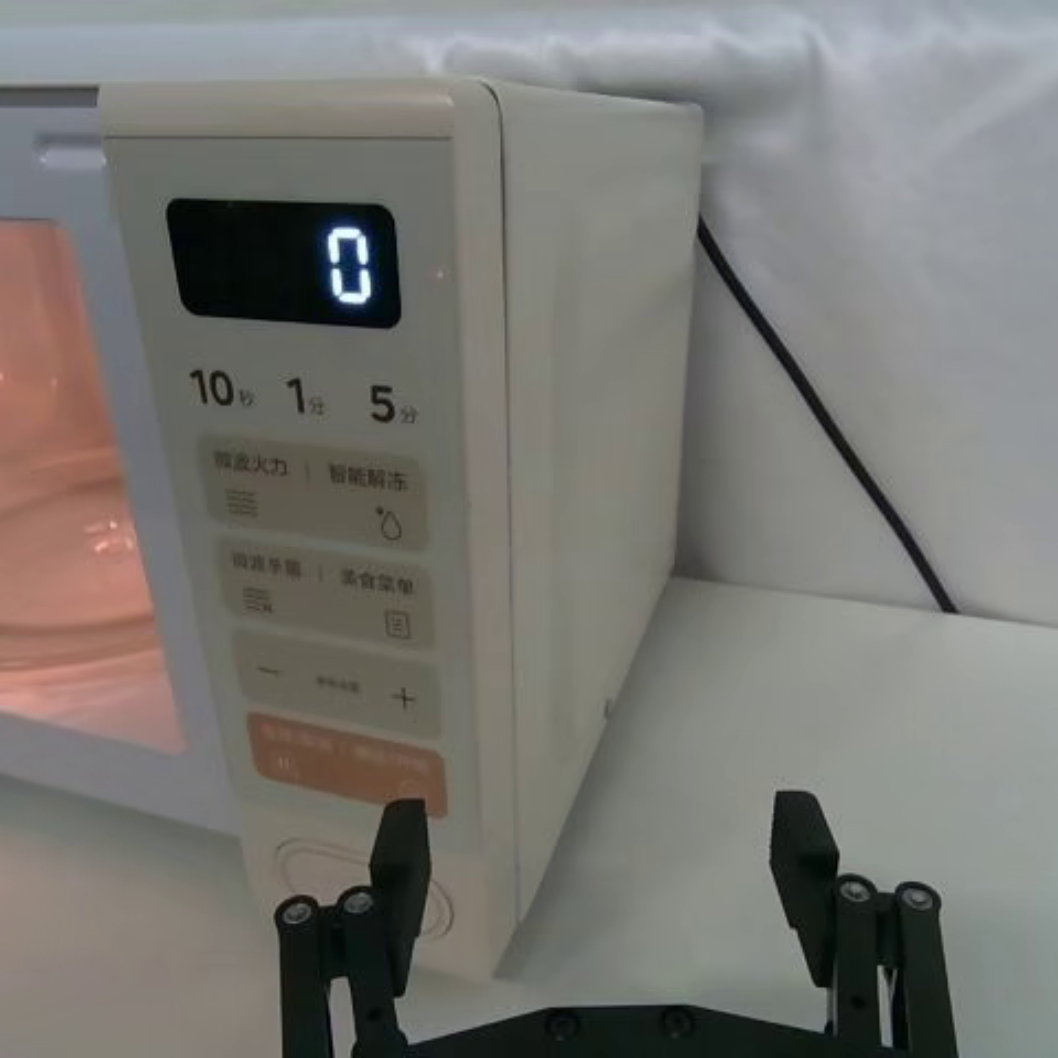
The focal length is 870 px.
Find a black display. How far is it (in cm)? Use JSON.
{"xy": [283, 265], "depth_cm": 17.7}
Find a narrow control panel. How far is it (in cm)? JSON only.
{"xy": [307, 508], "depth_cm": 20.1}
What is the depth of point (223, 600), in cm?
22.2
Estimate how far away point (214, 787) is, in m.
0.271
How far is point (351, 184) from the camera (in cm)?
16.6
